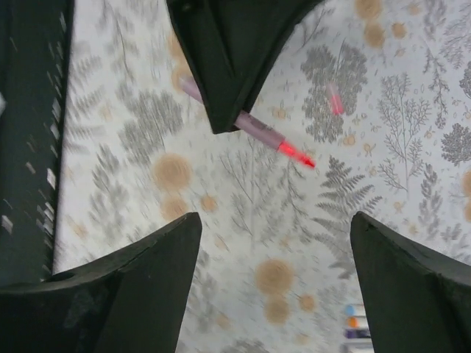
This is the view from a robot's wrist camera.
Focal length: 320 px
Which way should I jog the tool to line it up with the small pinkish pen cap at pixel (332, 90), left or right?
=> right
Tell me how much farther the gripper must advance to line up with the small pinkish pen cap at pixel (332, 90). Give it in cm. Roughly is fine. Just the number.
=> 26
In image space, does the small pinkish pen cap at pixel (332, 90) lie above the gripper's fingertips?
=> yes
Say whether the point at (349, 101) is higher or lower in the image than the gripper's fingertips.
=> higher
